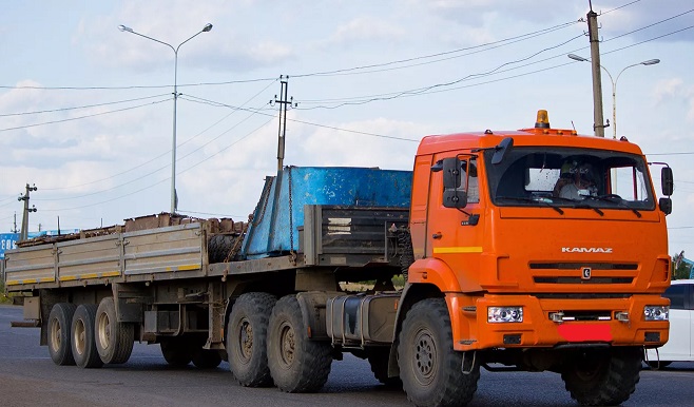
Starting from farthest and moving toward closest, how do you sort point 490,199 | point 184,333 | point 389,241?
point 184,333 → point 389,241 → point 490,199

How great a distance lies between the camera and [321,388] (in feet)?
47.1

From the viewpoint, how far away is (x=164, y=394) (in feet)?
44.8

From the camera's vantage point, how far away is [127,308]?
61.7 ft

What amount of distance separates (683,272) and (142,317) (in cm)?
3449

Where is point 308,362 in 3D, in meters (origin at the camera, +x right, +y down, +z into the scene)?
(-0.46, 1.90, 13.80)

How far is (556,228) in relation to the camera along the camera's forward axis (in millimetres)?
10938

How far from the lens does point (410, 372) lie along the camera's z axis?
38.2ft

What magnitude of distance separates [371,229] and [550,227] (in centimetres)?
345

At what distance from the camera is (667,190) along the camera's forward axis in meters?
11.7

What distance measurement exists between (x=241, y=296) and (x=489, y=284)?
18.4 feet

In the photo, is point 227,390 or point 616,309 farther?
point 227,390

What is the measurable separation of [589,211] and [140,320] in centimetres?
973

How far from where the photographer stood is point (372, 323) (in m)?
12.7

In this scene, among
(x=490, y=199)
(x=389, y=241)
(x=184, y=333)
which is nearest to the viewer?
(x=490, y=199)

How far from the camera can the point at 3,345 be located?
84.9ft

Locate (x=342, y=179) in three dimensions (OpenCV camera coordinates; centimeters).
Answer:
(-6, -30, 1438)

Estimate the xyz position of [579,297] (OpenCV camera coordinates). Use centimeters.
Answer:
(222, 90, 1100)

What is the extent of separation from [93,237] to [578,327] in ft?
36.2

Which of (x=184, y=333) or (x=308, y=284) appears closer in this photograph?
(x=308, y=284)

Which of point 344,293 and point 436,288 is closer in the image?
point 436,288

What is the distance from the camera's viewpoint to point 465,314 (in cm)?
1092

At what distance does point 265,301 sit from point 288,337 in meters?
0.96
